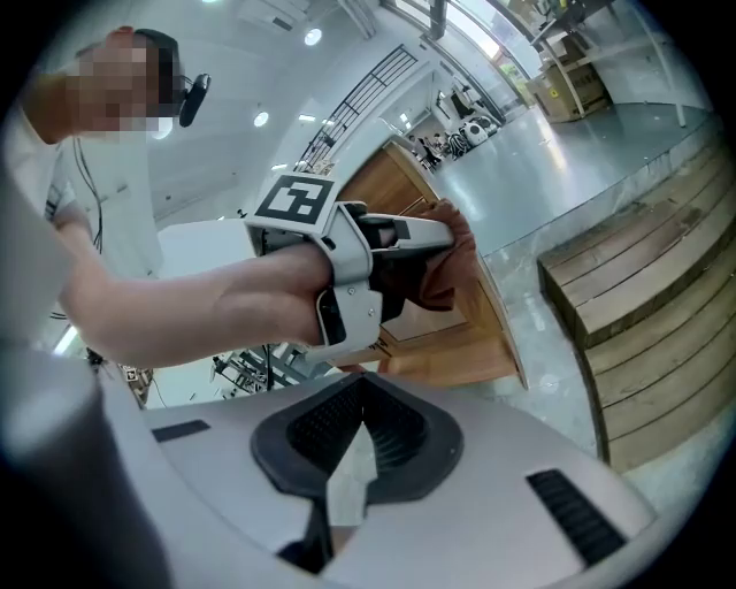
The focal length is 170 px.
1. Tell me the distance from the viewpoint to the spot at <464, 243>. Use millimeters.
Depth: 165 mm.
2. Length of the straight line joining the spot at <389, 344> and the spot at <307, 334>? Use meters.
0.321 m or so.
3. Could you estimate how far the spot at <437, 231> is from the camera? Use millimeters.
It's about 154 mm away.
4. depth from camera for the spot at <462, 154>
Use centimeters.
262.0 cm from the camera.
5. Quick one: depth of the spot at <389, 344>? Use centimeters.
Estimated at 40.9 cm.
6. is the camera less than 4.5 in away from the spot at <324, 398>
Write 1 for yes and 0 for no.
1
